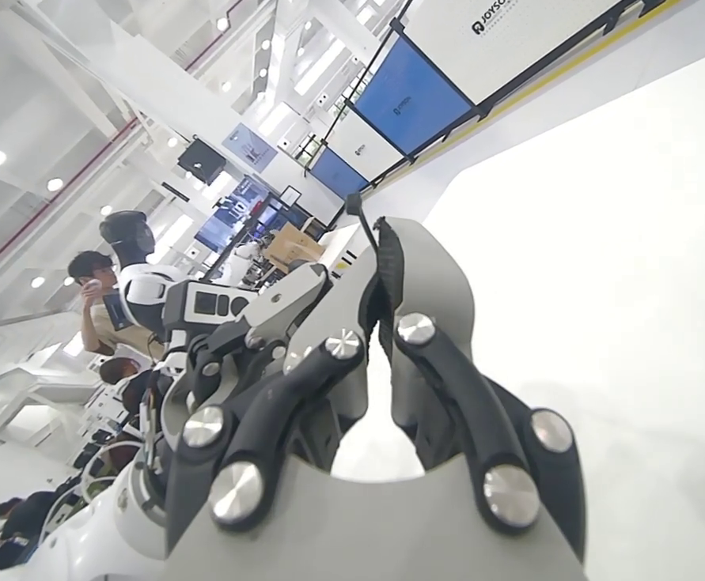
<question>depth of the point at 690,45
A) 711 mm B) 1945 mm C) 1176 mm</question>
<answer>C</answer>
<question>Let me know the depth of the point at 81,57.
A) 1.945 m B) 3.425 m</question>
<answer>B</answer>
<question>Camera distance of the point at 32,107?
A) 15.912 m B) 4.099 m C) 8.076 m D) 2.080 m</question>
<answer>B</answer>
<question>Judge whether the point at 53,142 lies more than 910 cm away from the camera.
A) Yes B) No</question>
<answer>B</answer>
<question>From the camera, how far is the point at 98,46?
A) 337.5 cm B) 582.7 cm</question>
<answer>A</answer>
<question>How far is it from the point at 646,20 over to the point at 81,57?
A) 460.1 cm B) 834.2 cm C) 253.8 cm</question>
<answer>A</answer>
